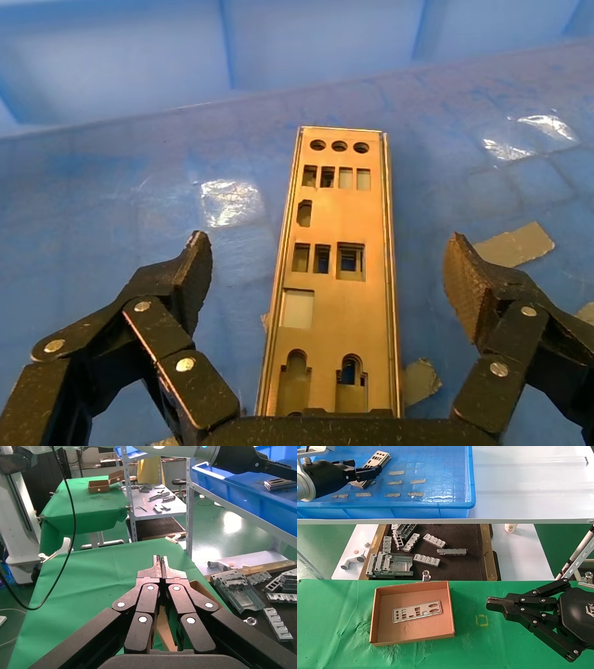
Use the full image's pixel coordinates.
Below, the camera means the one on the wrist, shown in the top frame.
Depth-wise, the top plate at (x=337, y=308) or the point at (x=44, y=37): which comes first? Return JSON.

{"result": "top plate at (x=337, y=308)"}

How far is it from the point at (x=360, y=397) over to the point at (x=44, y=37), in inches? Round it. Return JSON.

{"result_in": 9}

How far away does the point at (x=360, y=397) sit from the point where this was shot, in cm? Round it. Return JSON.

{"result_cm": 14}

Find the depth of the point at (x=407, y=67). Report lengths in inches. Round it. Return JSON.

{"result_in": 11}

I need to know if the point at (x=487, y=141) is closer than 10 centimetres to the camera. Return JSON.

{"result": false}

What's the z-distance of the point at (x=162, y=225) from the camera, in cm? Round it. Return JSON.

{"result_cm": 20}

